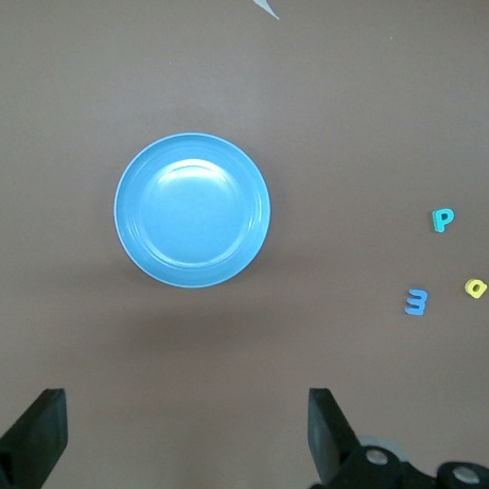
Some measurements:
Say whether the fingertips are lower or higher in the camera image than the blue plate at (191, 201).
lower
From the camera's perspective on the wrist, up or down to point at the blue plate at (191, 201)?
up
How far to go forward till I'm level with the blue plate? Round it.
38cm
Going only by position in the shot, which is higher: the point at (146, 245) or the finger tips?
the point at (146, 245)
